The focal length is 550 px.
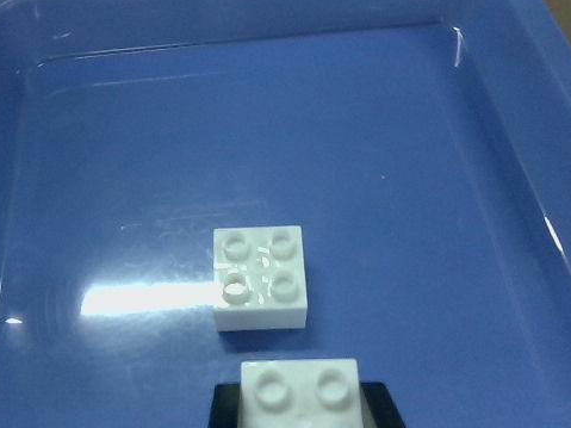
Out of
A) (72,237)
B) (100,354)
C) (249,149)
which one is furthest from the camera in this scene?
(249,149)

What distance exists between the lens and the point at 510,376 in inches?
7.64

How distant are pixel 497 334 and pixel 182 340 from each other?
11.3 centimetres

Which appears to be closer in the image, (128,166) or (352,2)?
(128,166)

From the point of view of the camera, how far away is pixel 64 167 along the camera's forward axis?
0.237 meters

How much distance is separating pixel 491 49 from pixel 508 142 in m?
0.048

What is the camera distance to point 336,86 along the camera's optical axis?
26.4 centimetres

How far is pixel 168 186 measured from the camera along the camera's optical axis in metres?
0.233

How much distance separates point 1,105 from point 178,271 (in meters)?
0.117

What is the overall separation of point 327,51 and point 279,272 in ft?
0.445

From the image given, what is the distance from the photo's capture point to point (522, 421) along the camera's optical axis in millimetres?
186

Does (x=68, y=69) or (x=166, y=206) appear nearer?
(x=166, y=206)

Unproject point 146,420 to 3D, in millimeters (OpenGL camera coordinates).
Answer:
(-47, -69, -183)

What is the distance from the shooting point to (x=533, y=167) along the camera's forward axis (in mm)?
235

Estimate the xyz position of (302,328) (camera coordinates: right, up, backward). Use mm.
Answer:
(6, -42, -201)

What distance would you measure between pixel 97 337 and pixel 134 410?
1.20 inches

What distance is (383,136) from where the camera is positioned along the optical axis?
0.816 ft

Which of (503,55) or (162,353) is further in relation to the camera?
(503,55)

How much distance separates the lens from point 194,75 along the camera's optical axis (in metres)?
0.266

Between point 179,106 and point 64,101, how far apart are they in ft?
0.179

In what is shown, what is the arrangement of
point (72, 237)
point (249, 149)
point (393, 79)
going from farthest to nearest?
point (393, 79), point (249, 149), point (72, 237)

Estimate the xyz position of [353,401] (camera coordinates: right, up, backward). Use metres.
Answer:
(0.018, -0.050, -0.148)

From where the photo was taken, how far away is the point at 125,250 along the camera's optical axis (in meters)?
0.217
